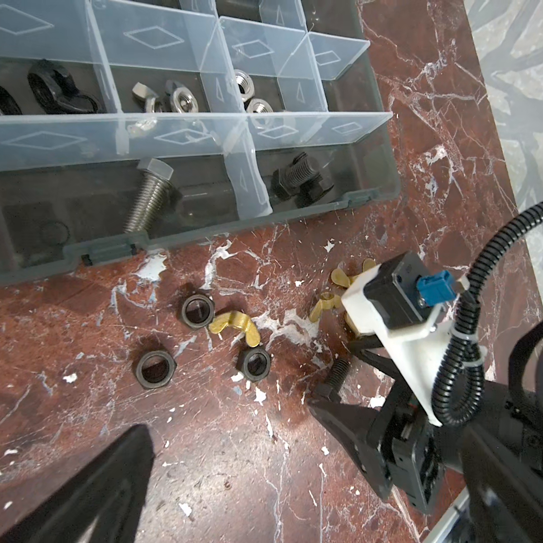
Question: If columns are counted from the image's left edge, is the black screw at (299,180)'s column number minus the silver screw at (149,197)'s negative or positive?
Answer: positive

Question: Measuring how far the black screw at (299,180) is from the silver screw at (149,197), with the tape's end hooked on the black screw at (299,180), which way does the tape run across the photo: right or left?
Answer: left

